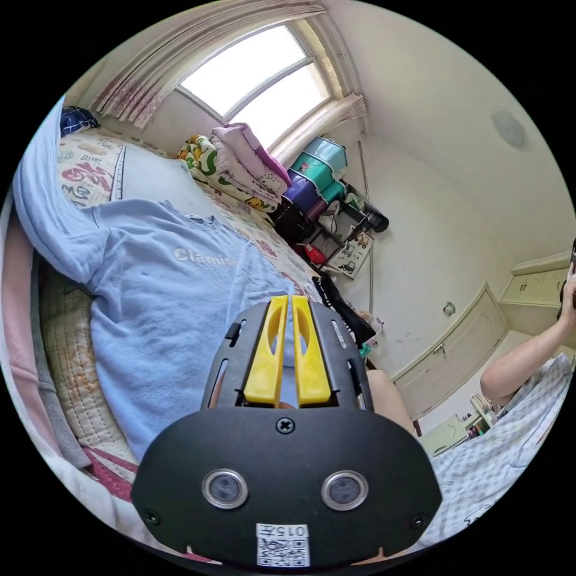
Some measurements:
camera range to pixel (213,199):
0.875 m
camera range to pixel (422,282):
1.973 m
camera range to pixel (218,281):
0.331 m
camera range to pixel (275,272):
0.621 m
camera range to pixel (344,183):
2.166 m
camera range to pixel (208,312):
0.251 m
